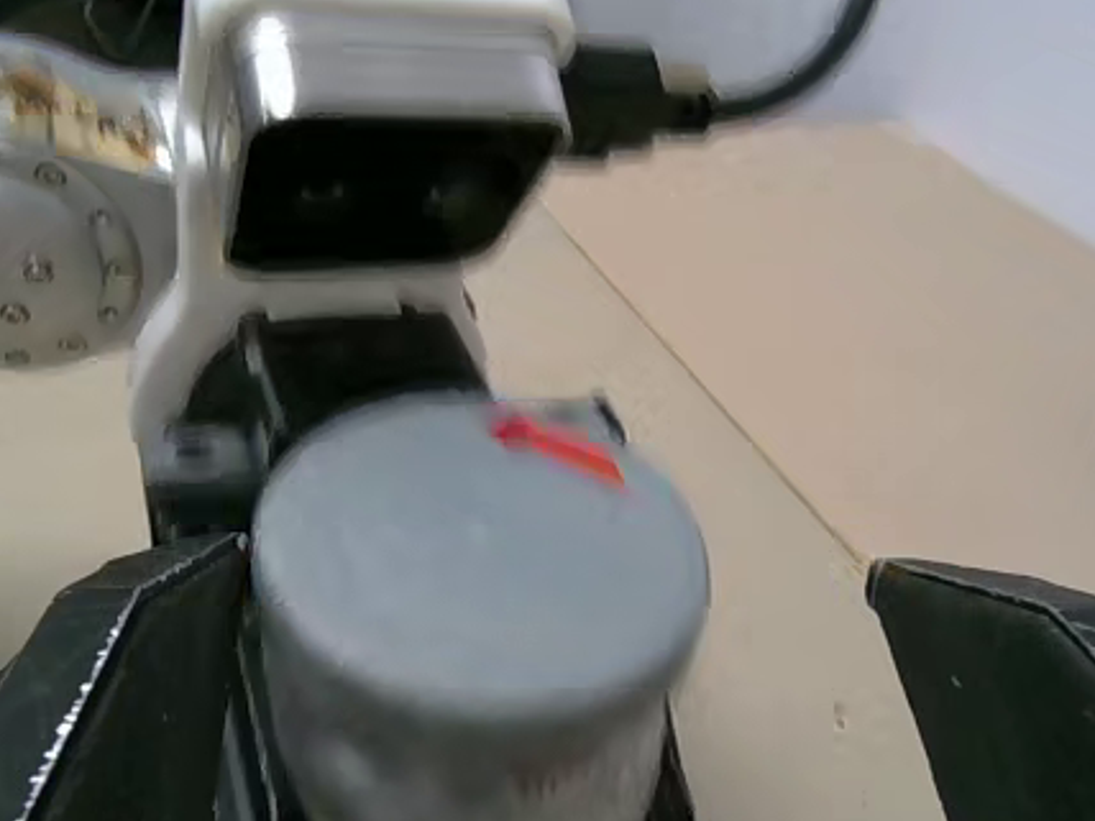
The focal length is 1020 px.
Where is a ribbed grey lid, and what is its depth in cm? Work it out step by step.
Pixel: (459, 574)
Endpoints: (257, 552), (706, 583)
Size in pixels = √((706 − 257)² + (583 − 552)²) = 450 px
Real size ≈ 4.3 cm
Depth = focal length × real size / size in pixels = 1020 × 4.3 / 450 = 9.7 cm
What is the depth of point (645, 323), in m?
0.54
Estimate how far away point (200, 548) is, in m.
0.09
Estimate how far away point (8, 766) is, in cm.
6.1
